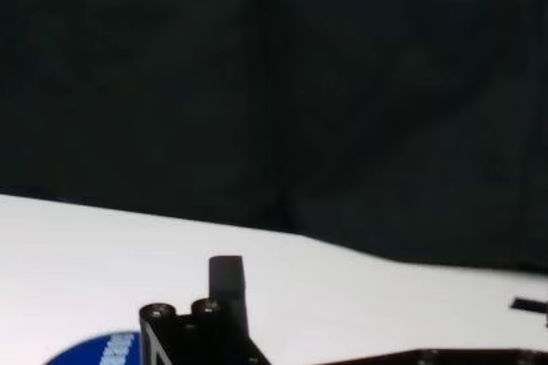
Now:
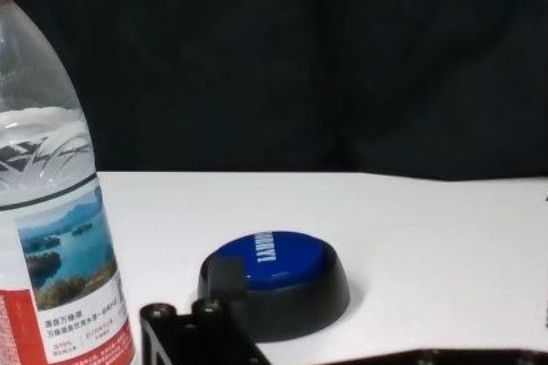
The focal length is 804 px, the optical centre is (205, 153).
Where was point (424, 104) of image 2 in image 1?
[377, 166]
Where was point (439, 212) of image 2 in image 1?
[376, 308]
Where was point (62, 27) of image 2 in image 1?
out of view
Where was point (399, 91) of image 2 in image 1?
[349, 147]
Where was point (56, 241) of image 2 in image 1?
out of view
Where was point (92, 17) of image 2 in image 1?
[5, 23]
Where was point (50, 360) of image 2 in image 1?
out of view
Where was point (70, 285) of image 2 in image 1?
out of view
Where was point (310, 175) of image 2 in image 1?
[243, 232]
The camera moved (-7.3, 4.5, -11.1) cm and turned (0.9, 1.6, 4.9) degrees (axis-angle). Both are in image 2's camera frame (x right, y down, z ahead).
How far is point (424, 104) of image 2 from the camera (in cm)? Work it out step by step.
Match in image 1: (377, 166)
Lens distortion: small
Corrected for the turn = (377, 166) rotated by (-0.9, -1.6, -4.9) degrees = (355, 165)
Shift in x = 355 − 424 = -69 px
Pixels from centre = 355 − 205 = 150 px
Depth = (focal length × move right − pixels from centre × move ahead) / shift = (804 × (-7.3) − 150 × (-11.1)) / (-69) = (-5869.2 − (-1665)) / (-69) = -4204.2 / (-69) = 60.9 cm
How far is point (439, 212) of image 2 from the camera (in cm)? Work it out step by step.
Match in image 1: (376, 308)
Lens distortion: small
Corrected for the turn = (376, 308) rotated by (-0.9, -1.6, -4.9) degrees = (366, 306)
Shift in y = 306 − 212 = 94 px
Pixels from centre = 306 − 153 = 153 px
Depth = (focal length × move down − pixels from centre × move ahead) / shift = (804 × 4.5 − 153 × (-11.1)) / 94 = (3618 − (-1698.3)) / 94 = 5316.3 / 94 = 56.6 cm
